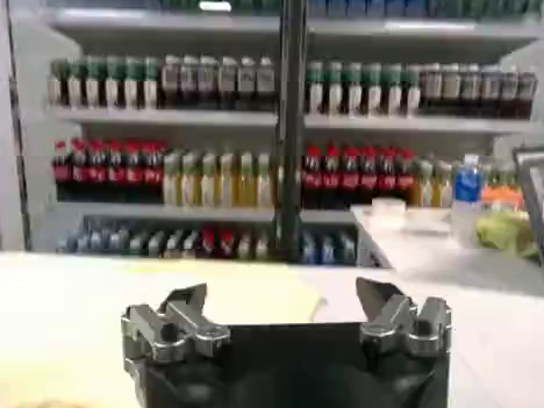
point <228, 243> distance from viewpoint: 1.52 m.
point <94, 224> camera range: 1.73 m.
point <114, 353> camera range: 0.44 m.
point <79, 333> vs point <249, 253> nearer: Point <79, 333>.
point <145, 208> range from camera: 1.49 m.
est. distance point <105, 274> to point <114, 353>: 0.25 m.
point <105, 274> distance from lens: 0.66 m.
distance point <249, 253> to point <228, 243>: 0.09 m.
